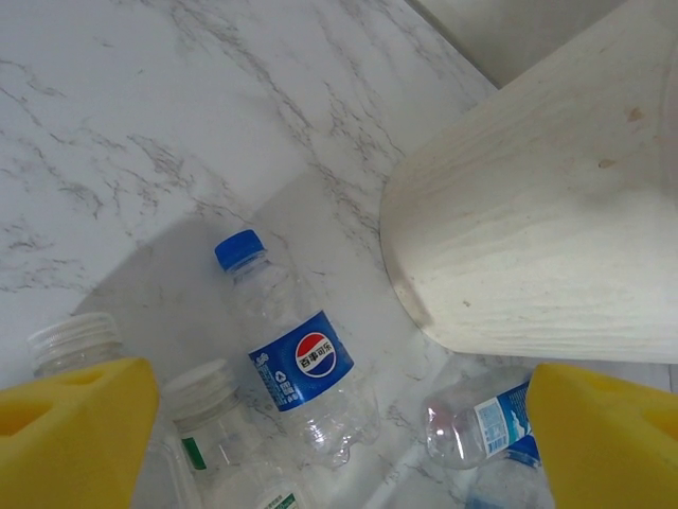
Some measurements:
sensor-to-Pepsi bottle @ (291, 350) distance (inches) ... 10
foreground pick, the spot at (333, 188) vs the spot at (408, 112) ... spot at (333, 188)
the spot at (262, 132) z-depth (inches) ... 13
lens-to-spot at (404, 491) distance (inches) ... 13
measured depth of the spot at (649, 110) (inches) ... 8
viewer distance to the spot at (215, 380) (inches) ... 9
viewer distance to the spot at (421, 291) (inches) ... 14
